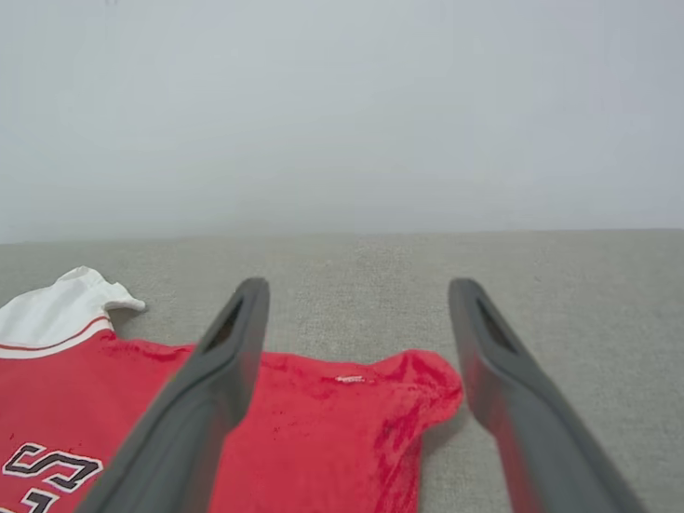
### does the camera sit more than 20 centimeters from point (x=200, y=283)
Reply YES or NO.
YES

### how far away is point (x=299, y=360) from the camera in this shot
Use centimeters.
About 32.0 centimeters from the camera.

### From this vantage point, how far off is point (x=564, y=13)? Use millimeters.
495 millimeters from the camera.

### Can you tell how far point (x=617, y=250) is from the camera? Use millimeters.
Estimated at 411 millimeters.

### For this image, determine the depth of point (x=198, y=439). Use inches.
Roughly 2.7 inches from the viewpoint.

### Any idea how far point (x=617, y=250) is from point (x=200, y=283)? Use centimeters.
Around 39.3 centimeters, point to point.

